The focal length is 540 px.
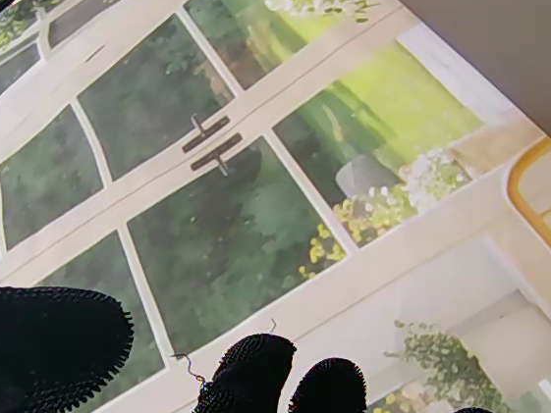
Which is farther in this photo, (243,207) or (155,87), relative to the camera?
(155,87)

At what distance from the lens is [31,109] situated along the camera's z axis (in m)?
0.86

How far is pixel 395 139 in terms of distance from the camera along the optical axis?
57.1cm

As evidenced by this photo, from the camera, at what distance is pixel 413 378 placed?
43.9 cm

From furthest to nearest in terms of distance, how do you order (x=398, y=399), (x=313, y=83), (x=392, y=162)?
(x=313, y=83)
(x=392, y=162)
(x=398, y=399)

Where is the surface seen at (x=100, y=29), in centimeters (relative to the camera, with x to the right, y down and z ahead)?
(-28.6, -28.6, 89.3)

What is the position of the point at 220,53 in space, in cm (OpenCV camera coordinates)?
(-7.5, -20.5, 74.7)

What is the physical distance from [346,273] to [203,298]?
0.15 metres

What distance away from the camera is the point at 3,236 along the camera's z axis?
739 millimetres

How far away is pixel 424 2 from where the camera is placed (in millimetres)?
605

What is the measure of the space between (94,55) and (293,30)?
1.131 ft

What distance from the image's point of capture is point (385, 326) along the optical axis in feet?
1.54

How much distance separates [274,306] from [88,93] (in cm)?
49.4

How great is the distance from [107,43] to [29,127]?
180 mm

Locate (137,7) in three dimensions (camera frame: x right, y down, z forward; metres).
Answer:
(-0.223, -0.317, 0.883)

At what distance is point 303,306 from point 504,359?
6.92 inches

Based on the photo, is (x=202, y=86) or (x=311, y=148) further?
(x=202, y=86)

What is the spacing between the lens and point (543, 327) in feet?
1.43

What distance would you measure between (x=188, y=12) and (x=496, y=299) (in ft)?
2.00

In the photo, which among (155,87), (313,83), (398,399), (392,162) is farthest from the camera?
(155,87)

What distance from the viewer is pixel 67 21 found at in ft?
3.12

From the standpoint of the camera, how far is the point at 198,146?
0.67 m

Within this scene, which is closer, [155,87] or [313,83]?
[313,83]
